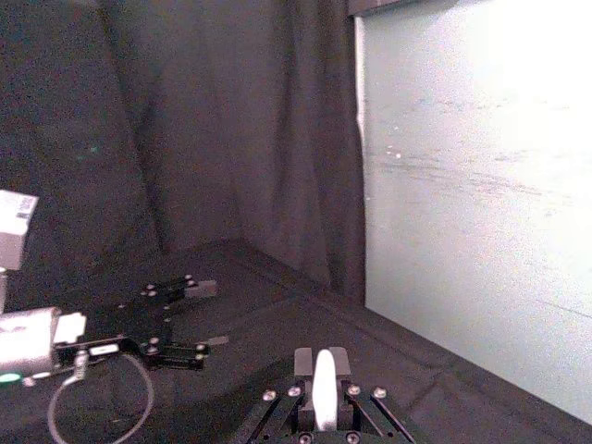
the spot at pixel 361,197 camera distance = 876 mm
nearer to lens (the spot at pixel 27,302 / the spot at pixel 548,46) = The spot at pixel 548,46
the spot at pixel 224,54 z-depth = 745 mm
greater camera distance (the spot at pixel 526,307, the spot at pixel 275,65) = The spot at pixel 275,65
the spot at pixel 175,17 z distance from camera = 691 mm
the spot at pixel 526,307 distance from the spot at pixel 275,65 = 695 mm
